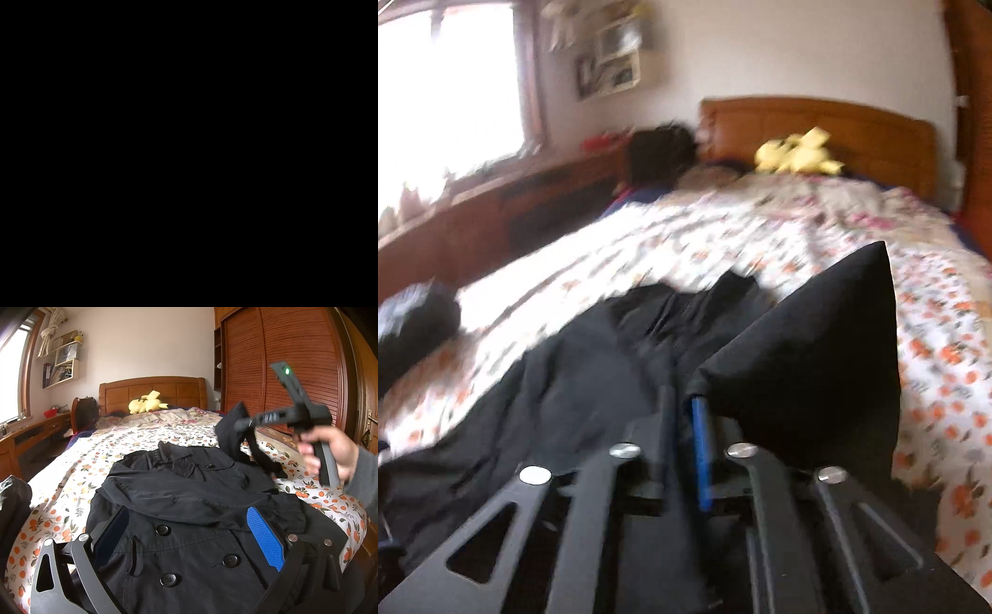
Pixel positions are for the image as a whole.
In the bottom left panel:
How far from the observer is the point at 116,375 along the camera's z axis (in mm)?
1524

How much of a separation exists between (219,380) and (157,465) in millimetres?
1936

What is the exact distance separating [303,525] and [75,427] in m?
1.497

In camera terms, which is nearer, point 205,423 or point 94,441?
point 94,441

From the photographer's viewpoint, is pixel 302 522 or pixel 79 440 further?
pixel 79 440

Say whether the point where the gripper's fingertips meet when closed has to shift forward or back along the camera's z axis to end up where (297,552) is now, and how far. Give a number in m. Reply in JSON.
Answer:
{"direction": "back", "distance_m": 0.081}

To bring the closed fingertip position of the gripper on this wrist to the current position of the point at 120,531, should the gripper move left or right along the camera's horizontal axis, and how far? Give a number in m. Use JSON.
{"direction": "left", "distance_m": 0.049}

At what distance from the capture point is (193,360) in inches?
67.78

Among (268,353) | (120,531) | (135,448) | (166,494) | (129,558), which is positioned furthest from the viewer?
(268,353)

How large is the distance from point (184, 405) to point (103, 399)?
1110 millimetres

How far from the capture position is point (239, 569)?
0.528ft

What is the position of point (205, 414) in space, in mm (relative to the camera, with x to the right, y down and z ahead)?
(201, -578, 1569)

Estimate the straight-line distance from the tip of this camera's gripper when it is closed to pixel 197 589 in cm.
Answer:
12.8

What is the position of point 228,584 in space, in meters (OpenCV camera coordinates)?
(0.053, 0.158, 0.141)

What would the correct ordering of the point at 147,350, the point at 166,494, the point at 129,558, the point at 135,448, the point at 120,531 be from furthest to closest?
1. the point at 147,350
2. the point at 135,448
3. the point at 166,494
4. the point at 129,558
5. the point at 120,531

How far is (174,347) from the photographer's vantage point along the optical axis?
1.557m

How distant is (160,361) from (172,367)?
0.664ft

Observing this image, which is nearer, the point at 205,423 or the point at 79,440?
the point at 79,440

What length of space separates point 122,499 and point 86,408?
53.23 inches

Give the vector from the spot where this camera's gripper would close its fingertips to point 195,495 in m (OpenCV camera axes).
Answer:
(0.017, 0.035, 0.203)

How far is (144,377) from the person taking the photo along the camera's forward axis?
1.653 metres

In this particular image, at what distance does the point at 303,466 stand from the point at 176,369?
198.0 centimetres

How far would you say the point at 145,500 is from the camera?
31.6 centimetres

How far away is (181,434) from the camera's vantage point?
2.969ft

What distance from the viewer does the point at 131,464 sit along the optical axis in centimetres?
48.6

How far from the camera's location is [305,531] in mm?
187

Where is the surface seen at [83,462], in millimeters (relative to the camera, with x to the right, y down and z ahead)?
(-448, -16, 505)
